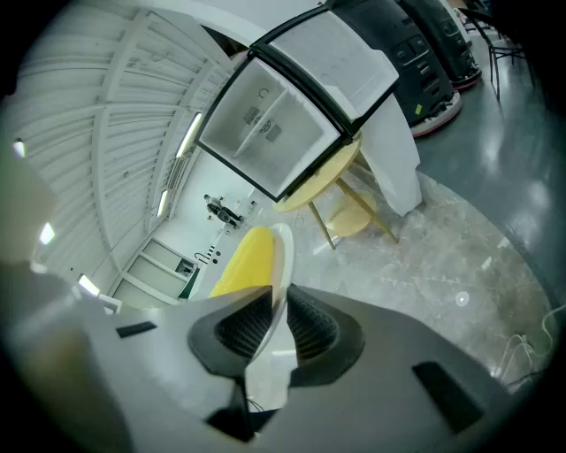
Of point <401, 178> and point <207, 164>, the one farther from the camera is point <207, 164>.
From the lens, point <328, 289> is about 94.6 cm away.
Point <291, 162> lies at a distance from point <401, 178> of about 64.1 cm.
Point <174, 221> and point <167, 298> differ in depth, and the closer of them is point <167, 298>.
Relative to the camera, point <351, 278> sits at a depth of 86.1 cm.
In this image, the depth of point <291, 162> is roughly 69.5 cm.
Measured point to point, point <328, 289> and point <351, 278> are 20.3 cm apart.
